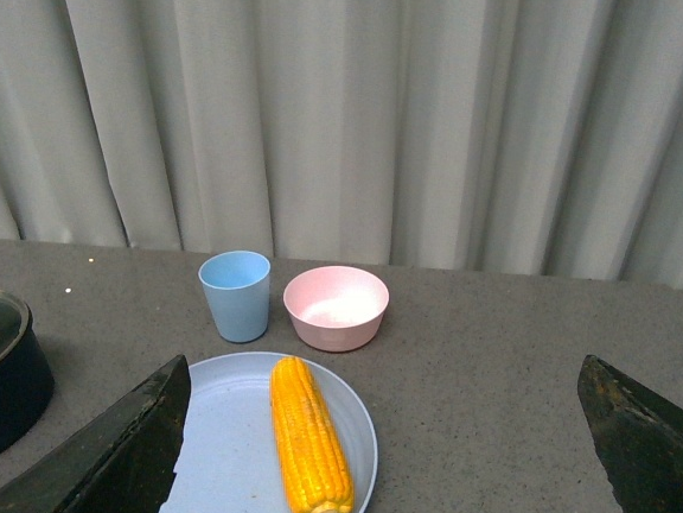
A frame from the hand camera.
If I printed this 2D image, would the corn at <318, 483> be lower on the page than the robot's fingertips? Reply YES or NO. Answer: YES
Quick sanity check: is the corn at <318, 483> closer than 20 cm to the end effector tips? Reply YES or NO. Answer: NO
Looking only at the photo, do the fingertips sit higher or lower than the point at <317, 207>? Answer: lower
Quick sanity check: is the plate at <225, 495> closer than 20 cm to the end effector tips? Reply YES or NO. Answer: NO
